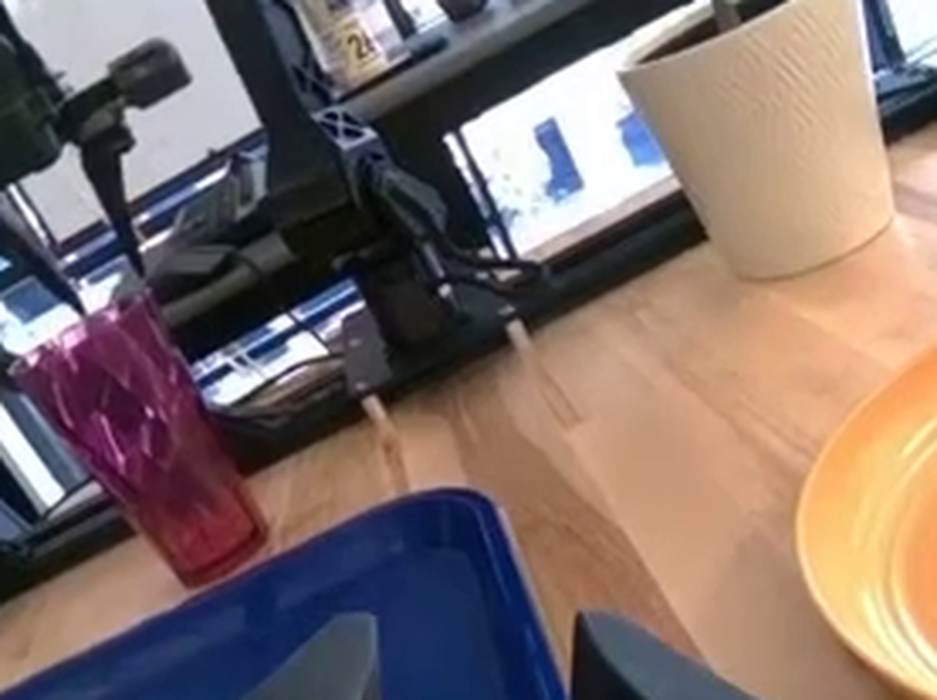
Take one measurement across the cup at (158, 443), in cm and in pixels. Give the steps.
True size ≈ 7.2 cm
Edges: (96, 477), (209, 416)
Apparent size = √((209 - 96)² + (477 - 416)²) = 128 px
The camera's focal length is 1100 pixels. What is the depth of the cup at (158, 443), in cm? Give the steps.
Distance from the camera = focal length × true size / apparent size = 1100 × 7.2 / 128 = 61.9 cm
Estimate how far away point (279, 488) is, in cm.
72.5
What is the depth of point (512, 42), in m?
1.077
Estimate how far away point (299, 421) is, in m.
0.770
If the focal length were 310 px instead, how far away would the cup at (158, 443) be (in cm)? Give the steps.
Distance from the camera = focal length × true size / apparent size = 310 × 7.2 / 128 = 17.4 cm
